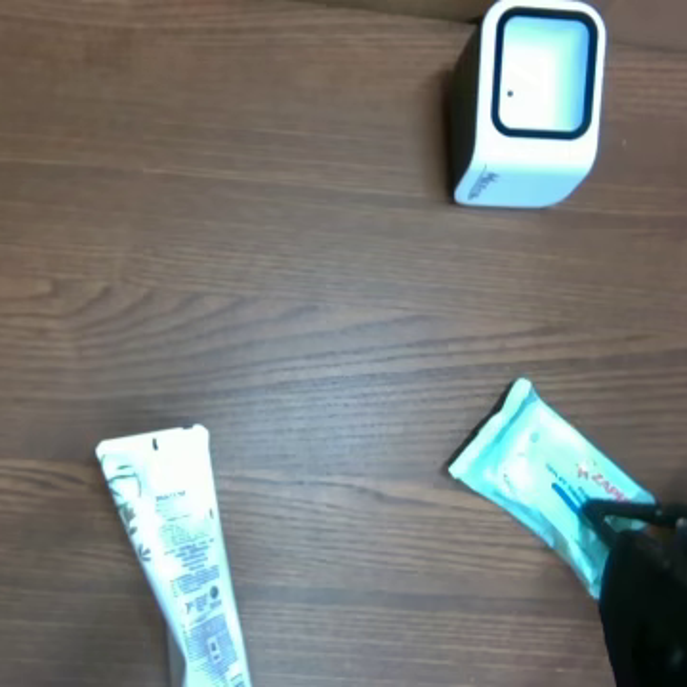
How much more forward travel do the fingers need to be level with the tube at column 153, row 464? Measure in cm. Roughly is fine. -> Estimated 24 centimetres.
How far ahead of your fingertips is the teal packet, counting only the way the gripper faces? Measure in cm. Roughly is fine. -> Still 27 centimetres.
What is the lateral distance, with direction, from the gripper tips to the tube at column 153, row 464? Measure in cm. Roughly is fine. -> Roughly 7 centimetres to the left.
left/right distance from the fingertips to the teal packet
Measure in cm. Roughly is fine. -> Should be 17 centimetres to the right.
